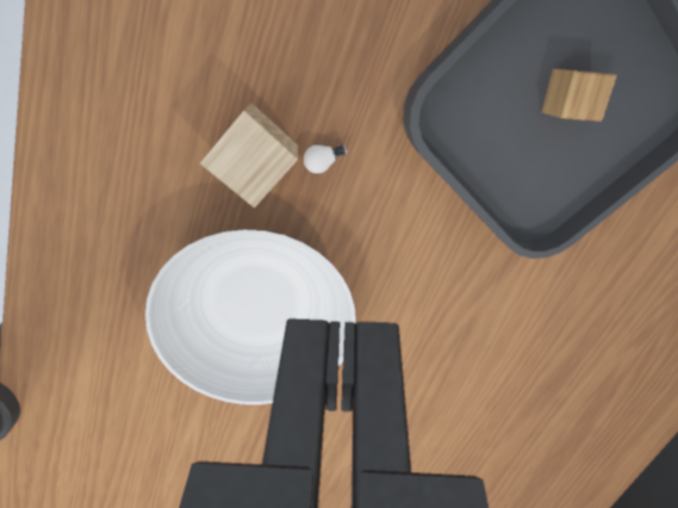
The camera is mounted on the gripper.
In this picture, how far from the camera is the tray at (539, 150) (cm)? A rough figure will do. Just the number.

42

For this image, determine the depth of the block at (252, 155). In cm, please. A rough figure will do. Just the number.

35

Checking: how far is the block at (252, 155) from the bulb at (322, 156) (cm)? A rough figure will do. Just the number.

6

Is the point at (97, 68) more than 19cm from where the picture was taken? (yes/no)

yes

